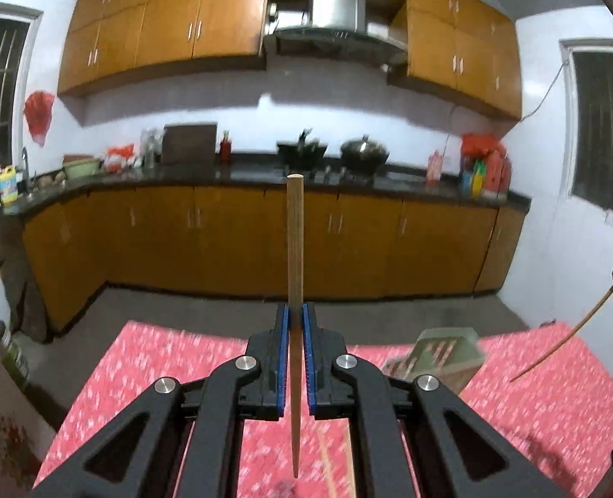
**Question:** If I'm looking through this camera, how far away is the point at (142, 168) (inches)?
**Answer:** Depth: 59.5 in.

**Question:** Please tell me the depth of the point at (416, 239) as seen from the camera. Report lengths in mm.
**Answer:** Around 1483 mm.

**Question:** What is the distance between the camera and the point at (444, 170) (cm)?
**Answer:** The point at (444, 170) sits about 188.6 cm away.

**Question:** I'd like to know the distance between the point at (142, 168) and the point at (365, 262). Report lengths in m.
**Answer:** Looks like 1.621 m.

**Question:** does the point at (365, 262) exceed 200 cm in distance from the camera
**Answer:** No

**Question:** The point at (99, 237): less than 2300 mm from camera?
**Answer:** Yes

